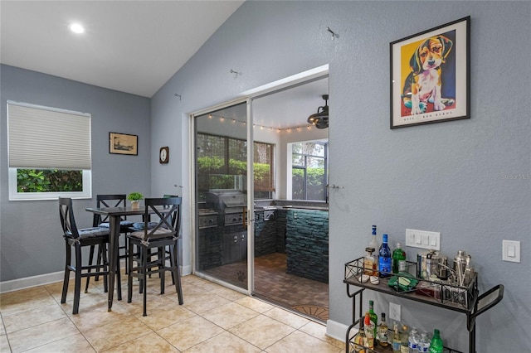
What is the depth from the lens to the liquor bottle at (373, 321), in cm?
205.1
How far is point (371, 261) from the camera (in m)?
2.014
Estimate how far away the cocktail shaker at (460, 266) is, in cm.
167.9
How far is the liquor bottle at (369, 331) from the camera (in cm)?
197.2
